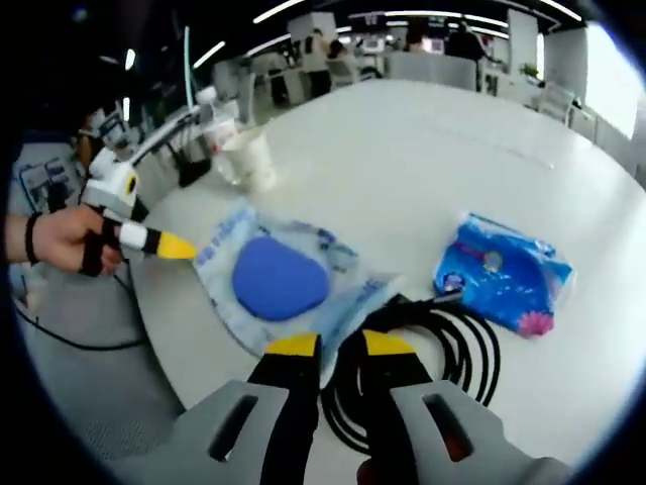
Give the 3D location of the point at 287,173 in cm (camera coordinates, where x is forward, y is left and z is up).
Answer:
(32.7, 7.4, 10.1)

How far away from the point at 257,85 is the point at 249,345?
4848 mm

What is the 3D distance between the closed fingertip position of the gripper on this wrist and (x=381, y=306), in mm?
33

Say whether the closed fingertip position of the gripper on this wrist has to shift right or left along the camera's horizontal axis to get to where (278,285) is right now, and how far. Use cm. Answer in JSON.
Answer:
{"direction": "left", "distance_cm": 6.0}

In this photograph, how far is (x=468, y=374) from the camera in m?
0.10

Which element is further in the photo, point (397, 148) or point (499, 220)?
point (397, 148)

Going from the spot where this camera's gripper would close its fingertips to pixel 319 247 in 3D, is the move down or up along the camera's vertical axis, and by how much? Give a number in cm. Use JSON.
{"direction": "up", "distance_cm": 4.6}

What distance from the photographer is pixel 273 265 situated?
0.20m

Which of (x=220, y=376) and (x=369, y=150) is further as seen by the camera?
(x=369, y=150)

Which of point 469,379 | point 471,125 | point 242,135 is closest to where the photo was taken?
point 469,379

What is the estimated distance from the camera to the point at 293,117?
1.819 ft

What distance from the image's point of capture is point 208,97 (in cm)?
23.3

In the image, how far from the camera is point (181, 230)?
290 mm

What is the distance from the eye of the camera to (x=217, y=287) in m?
0.20

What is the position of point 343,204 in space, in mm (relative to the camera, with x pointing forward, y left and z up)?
(252, -12, 38)

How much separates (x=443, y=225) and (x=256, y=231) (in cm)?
20.7

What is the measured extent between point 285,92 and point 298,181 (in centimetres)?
431.5

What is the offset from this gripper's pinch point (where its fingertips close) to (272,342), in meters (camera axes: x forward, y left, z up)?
(0.029, 0.062, -0.032)

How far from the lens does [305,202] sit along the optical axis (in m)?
0.27

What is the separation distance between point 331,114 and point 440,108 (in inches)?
11.86

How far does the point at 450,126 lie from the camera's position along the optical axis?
36.5cm

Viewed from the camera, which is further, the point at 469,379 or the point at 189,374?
the point at 189,374

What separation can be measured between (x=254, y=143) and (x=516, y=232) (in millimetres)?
337

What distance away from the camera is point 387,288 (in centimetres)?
15.6

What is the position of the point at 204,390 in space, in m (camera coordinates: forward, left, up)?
(0.128, 0.116, -0.138)

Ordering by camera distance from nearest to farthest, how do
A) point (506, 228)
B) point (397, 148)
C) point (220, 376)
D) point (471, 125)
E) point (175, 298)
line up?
point (220, 376)
point (506, 228)
point (175, 298)
point (397, 148)
point (471, 125)

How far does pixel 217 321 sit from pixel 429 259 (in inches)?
8.30
